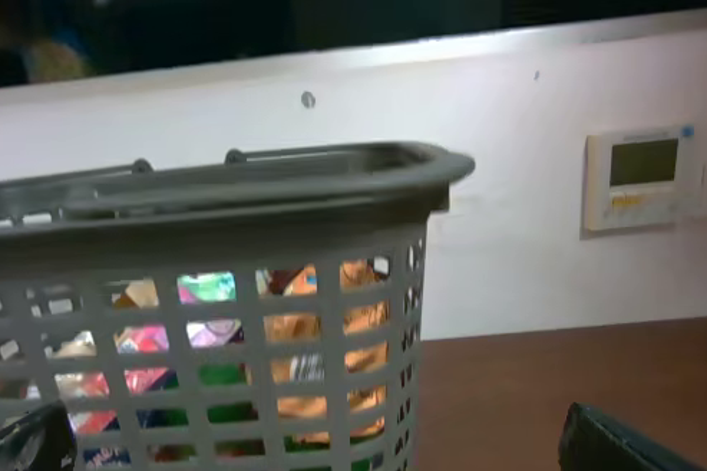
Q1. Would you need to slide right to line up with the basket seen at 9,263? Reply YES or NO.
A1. NO

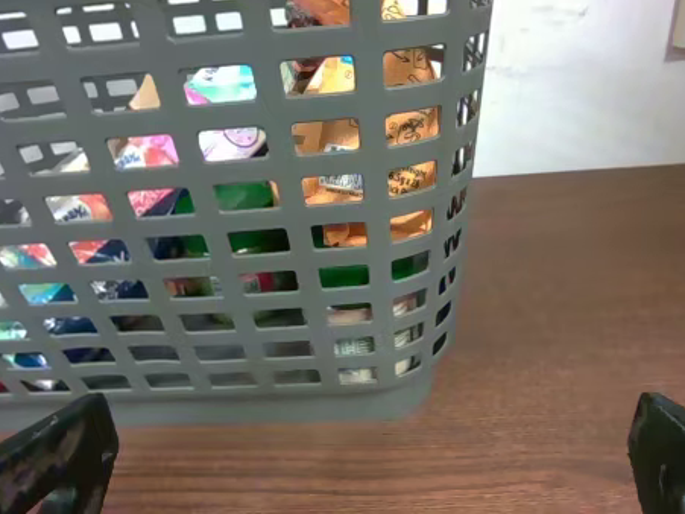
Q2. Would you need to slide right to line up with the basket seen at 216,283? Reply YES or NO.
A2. NO

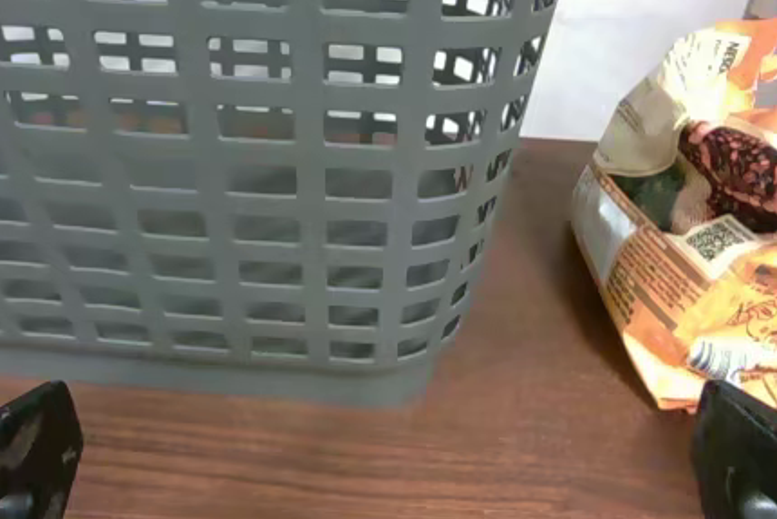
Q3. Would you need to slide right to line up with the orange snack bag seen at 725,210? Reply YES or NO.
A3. YES

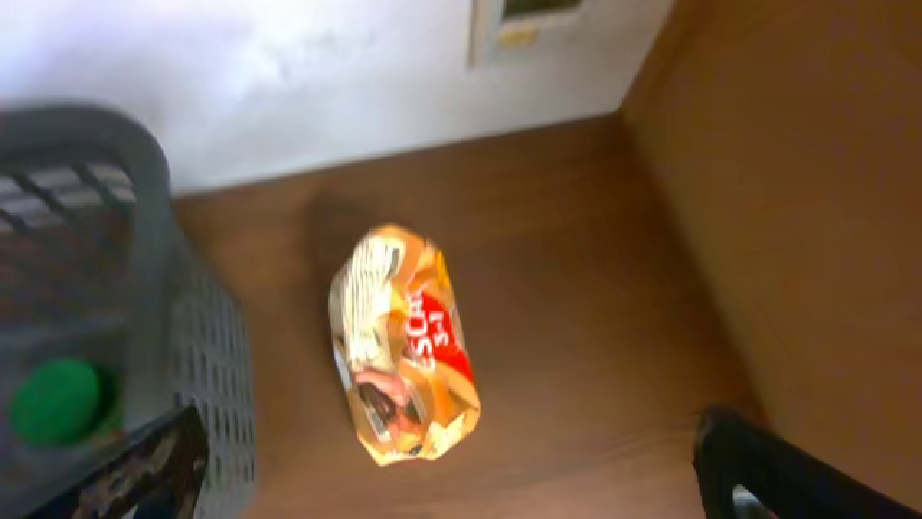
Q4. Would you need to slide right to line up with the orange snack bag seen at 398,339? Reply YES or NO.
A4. NO

